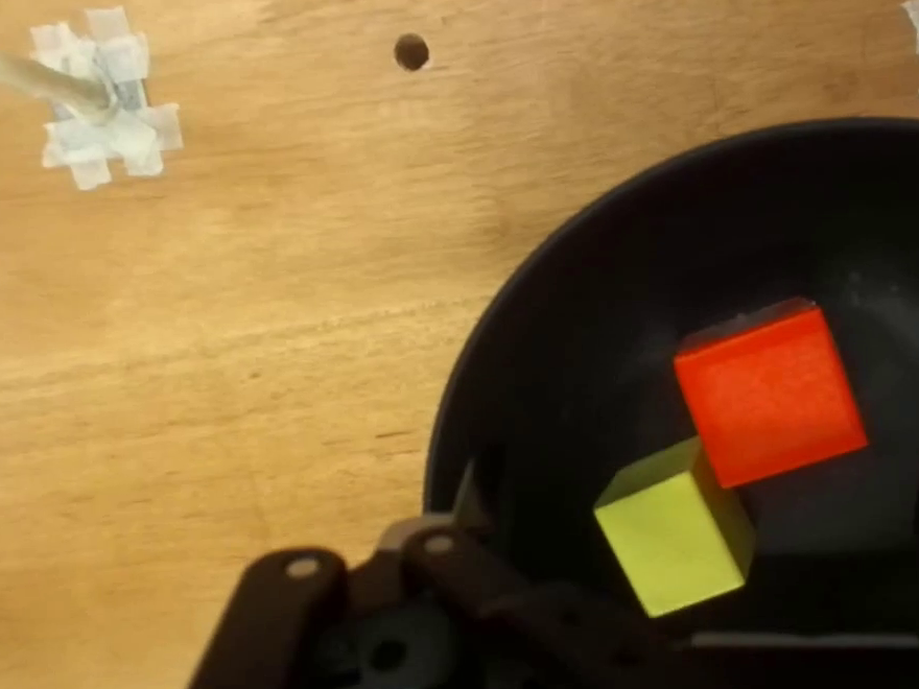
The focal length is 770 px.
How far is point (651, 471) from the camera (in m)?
0.20
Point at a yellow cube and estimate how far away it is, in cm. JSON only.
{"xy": [678, 530], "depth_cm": 18.8}
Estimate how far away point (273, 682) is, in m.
0.09
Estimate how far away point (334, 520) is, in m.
0.25
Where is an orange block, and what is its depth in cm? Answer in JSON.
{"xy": [761, 377], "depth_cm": 18.5}
